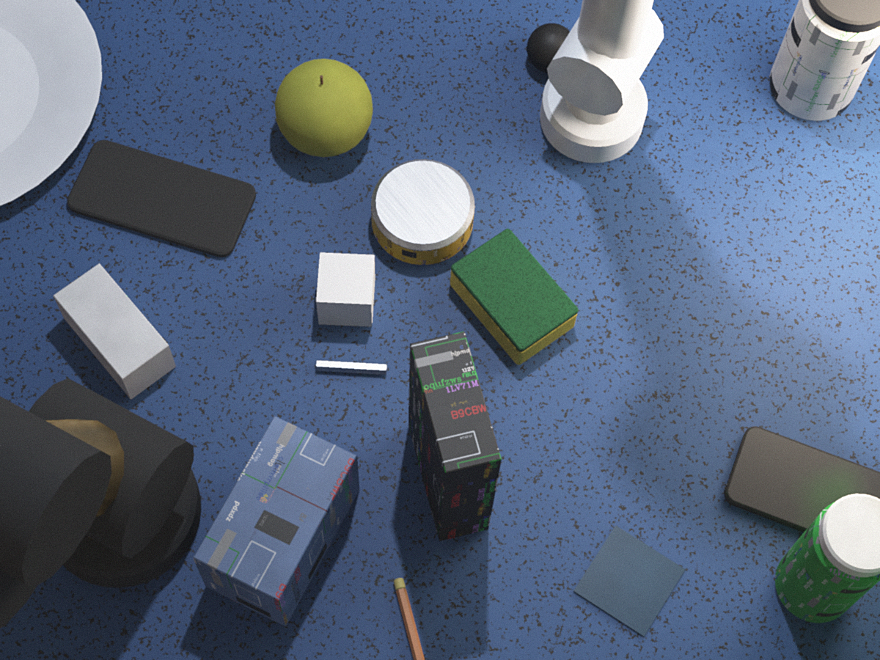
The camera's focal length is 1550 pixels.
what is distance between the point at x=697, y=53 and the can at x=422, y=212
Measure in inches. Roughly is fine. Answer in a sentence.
The segment joining the point at x=697, y=53 and the can at x=422, y=212 has a length of 12 inches.
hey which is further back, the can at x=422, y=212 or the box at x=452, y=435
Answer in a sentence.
When the can at x=422, y=212 and the box at x=452, y=435 are compared by camera distance, the farther is the can.
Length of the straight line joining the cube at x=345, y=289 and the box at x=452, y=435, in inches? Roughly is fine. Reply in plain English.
Straight-line distance, the cube at x=345, y=289 to the box at x=452, y=435: 9 inches.
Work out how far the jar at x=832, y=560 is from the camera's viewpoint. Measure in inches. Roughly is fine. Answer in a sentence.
As far as I can tell, the jar at x=832, y=560 is 41 inches from the camera.
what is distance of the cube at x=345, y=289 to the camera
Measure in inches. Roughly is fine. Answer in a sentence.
The distance from the camera to the cube at x=345, y=289 is 48 inches.
